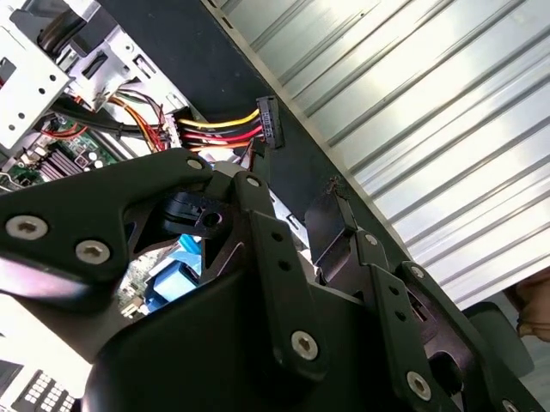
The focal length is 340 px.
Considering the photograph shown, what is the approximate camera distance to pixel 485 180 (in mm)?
366

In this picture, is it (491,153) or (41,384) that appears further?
(41,384)

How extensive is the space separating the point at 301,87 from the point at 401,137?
0.116m

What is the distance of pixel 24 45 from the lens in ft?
0.555

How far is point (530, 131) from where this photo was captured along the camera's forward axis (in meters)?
0.341

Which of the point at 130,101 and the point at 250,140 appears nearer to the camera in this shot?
the point at 250,140

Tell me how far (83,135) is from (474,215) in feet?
1.416

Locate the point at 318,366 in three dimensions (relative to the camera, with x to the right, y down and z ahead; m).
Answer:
(0.008, 0.030, 0.062)

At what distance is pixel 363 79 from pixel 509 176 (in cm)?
19.4

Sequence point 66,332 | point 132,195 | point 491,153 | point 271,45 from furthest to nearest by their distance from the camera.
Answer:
point 491,153 > point 271,45 > point 132,195 > point 66,332

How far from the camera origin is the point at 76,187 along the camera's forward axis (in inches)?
3.02

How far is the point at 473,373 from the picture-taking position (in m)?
0.089

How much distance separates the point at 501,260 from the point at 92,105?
0.473 metres

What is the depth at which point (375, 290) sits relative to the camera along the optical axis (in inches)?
3.57

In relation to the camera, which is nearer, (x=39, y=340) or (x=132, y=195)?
(x=39, y=340)

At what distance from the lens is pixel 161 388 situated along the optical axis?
0.054 metres

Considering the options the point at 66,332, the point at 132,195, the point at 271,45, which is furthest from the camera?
the point at 271,45

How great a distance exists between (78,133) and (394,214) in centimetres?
34.1

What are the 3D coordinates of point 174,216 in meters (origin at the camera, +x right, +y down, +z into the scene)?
(-0.031, 0.004, 0.108)

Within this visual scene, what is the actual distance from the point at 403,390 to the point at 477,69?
1.123 feet

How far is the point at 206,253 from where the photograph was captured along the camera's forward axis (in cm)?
11.5

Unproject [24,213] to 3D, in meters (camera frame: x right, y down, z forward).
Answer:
(-0.048, 0.002, 0.065)

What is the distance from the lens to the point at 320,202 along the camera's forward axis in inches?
5.84
